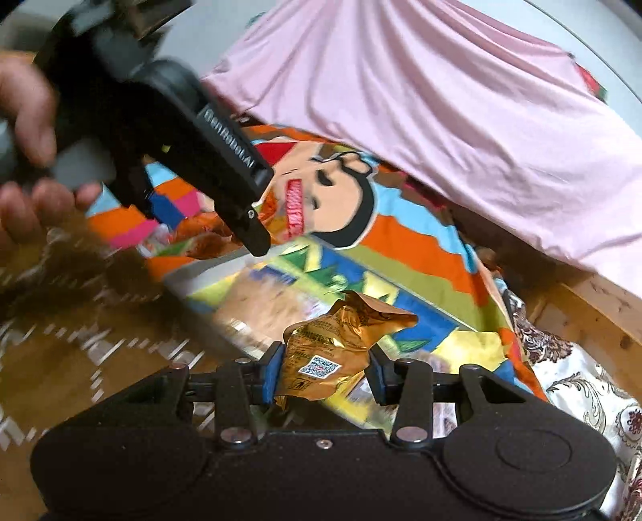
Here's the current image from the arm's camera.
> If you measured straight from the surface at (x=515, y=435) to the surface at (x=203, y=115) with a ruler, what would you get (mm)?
~128 mm
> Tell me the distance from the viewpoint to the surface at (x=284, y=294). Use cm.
~30.0 cm
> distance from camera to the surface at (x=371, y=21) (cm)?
~68.5 cm
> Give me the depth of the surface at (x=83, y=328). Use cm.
~16.0 cm
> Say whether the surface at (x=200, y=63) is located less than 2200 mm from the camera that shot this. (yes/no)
yes
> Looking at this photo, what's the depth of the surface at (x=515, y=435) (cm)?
~4.9 cm
